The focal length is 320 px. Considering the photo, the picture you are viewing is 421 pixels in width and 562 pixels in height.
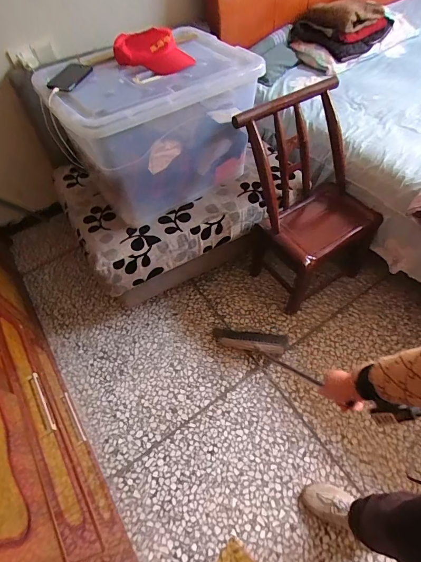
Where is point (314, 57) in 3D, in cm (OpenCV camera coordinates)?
(44.8, -95.8, 137.0)

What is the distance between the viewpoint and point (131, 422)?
45.03 inches

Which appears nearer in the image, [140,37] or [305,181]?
[140,37]

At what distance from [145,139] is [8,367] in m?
0.712

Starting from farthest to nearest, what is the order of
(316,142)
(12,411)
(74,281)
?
(74,281) → (316,142) → (12,411)

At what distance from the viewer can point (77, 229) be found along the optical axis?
119.2 centimetres

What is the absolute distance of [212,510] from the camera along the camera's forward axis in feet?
3.255

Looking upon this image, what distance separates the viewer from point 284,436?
1106mm

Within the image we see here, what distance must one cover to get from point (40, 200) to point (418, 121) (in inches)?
70.86

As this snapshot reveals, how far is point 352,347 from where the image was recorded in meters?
1.256

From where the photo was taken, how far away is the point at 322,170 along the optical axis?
1.277 m

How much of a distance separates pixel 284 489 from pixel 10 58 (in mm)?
1757

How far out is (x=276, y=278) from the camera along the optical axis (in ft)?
4.516

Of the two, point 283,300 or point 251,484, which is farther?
point 283,300

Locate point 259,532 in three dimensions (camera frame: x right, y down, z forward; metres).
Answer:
(0.148, 0.753, 0.958)

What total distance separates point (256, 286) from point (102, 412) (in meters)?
0.807

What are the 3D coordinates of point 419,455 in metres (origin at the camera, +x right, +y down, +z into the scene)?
(0.692, 0.578, 1.058)

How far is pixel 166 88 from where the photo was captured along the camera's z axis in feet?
3.117

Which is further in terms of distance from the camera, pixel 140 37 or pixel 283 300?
pixel 283 300

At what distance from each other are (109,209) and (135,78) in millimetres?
462

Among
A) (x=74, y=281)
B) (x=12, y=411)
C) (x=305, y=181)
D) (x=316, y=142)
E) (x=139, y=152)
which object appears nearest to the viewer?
(x=12, y=411)

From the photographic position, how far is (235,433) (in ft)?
3.668

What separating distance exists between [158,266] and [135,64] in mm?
680
